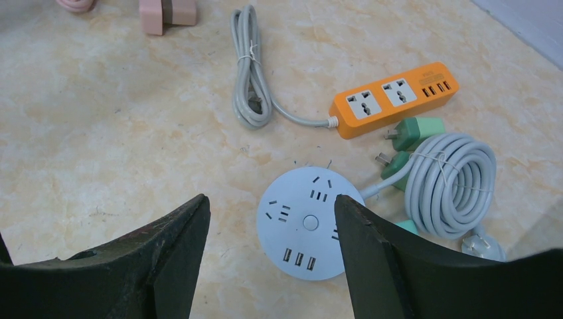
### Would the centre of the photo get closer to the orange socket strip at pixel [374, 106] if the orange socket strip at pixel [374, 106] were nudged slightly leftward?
yes

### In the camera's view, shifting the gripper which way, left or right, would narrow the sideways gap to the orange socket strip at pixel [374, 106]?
right

